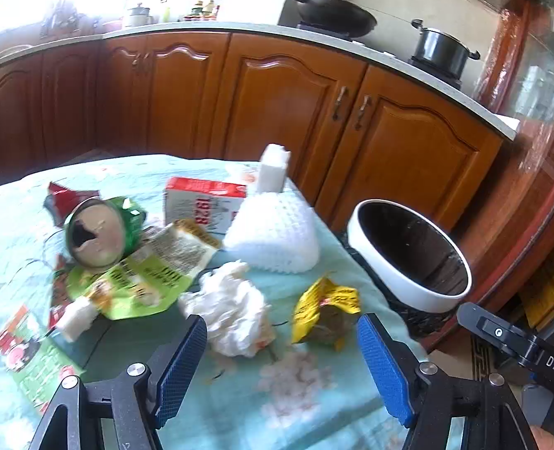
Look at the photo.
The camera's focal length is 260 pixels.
Which of these is closer to the viewer: the surface at (230, 396) or the surface at (304, 208)? Answer: the surface at (230, 396)
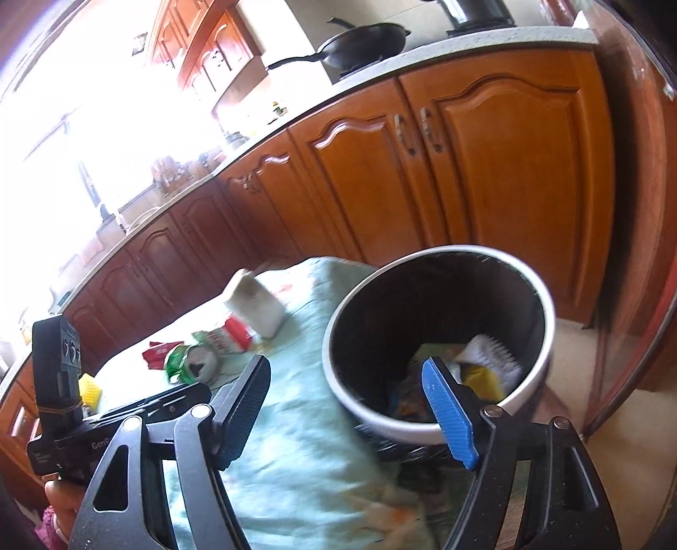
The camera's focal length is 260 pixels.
Which of these is closer to the viewer: the surface at (355, 485) or the surface at (271, 237)? Answer: the surface at (355, 485)
